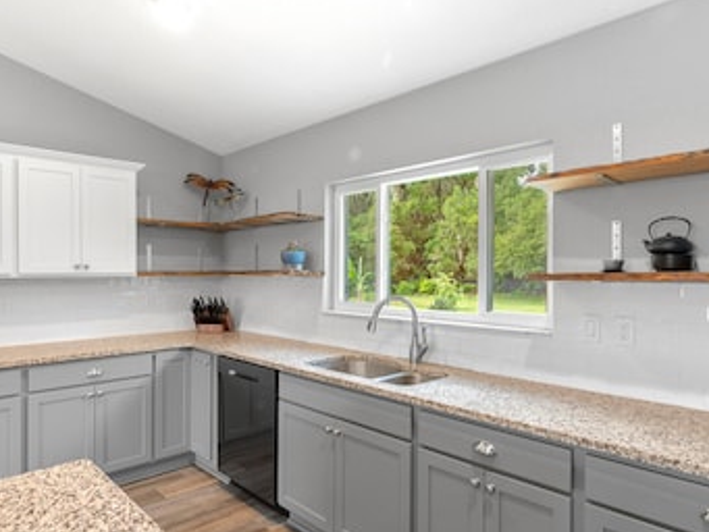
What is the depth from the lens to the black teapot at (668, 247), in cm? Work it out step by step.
Opposite edges: (668, 215), (668, 272)
Actual size across the line of sight ≈ 20.9 cm
Apparent size = 272 - 215 = 57 px
Focal length ≈ 520 px
Depth = focal length · actual size / apparent size = 520 · 20.9 / 57 = 190.7 cm
